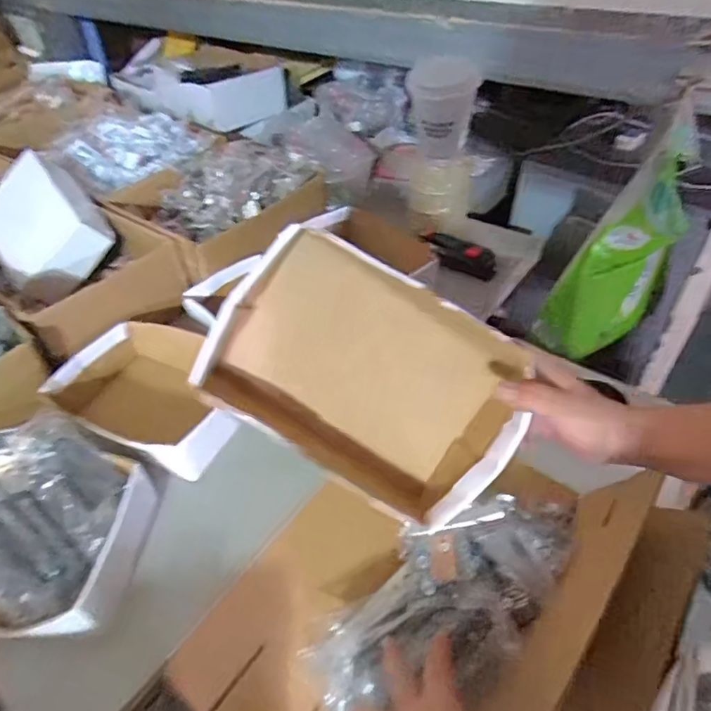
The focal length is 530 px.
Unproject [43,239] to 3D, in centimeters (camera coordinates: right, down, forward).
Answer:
(-48.0, -17.8, 79.1)

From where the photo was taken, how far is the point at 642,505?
1.937ft

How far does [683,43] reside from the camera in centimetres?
70.7

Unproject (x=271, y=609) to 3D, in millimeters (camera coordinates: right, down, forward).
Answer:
(-87, 260, 532)

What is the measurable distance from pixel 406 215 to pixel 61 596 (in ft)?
3.177

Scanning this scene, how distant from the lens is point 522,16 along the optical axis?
79.3 centimetres

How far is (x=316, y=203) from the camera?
93.1 centimetres

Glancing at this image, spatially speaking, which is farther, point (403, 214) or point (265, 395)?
point (403, 214)

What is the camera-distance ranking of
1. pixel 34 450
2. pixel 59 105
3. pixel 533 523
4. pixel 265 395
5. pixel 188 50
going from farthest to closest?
pixel 188 50
pixel 59 105
pixel 533 523
pixel 34 450
pixel 265 395

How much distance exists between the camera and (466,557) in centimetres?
55.0

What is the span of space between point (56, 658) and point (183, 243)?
54.3 cm

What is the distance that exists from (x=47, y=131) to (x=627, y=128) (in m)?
1.312

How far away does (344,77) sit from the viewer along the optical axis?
1330 mm

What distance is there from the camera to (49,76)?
1.357 metres

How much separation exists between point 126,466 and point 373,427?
27.7cm

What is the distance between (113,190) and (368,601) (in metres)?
0.815

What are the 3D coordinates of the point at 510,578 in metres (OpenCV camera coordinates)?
(0.157, 0.227, 0.541)

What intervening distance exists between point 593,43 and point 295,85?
2.883 feet

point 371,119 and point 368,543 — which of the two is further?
point 371,119

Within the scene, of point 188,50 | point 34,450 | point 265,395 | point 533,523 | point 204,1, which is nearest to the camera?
point 265,395

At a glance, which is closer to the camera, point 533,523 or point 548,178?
point 533,523

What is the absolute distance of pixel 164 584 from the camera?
1.809 feet

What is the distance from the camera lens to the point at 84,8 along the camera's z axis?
1.274 m
